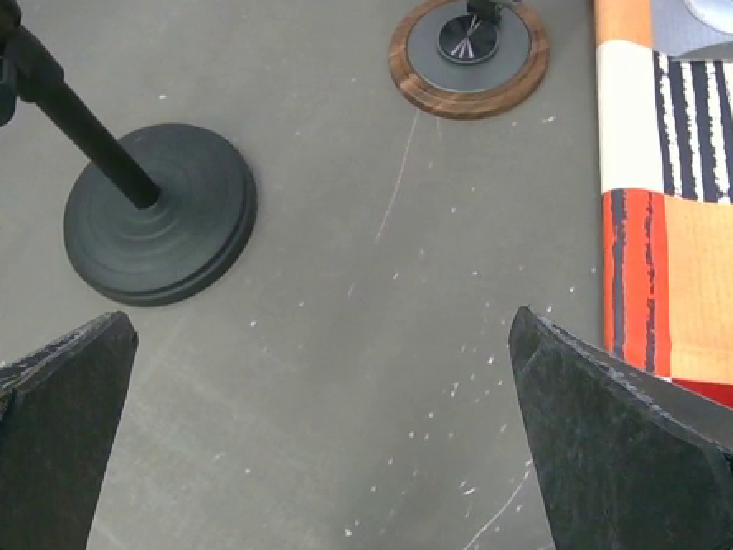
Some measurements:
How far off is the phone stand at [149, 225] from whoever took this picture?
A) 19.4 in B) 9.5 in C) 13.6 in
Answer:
C) 13.6 in
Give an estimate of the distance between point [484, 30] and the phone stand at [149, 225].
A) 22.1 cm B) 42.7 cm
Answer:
A) 22.1 cm
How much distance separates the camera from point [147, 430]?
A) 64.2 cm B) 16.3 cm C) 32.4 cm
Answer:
C) 32.4 cm
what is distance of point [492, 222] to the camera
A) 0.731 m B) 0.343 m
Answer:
B) 0.343 m
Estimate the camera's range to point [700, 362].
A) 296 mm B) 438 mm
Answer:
A) 296 mm
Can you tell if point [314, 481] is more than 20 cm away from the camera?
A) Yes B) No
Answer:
A) Yes
